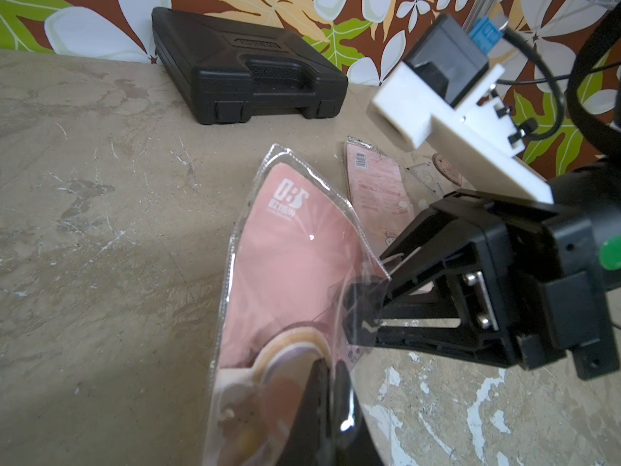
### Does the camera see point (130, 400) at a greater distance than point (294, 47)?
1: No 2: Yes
1

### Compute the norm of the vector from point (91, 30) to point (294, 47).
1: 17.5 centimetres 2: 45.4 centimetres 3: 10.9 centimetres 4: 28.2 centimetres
4

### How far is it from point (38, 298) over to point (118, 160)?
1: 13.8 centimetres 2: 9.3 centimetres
1

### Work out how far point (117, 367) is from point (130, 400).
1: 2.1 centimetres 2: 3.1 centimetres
1

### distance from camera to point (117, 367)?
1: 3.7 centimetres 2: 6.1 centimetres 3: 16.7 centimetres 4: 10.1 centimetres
3

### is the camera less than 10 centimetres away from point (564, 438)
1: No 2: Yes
1

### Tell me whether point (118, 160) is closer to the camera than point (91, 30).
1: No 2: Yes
2

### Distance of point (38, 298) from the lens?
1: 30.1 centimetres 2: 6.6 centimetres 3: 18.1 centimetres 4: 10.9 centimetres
3

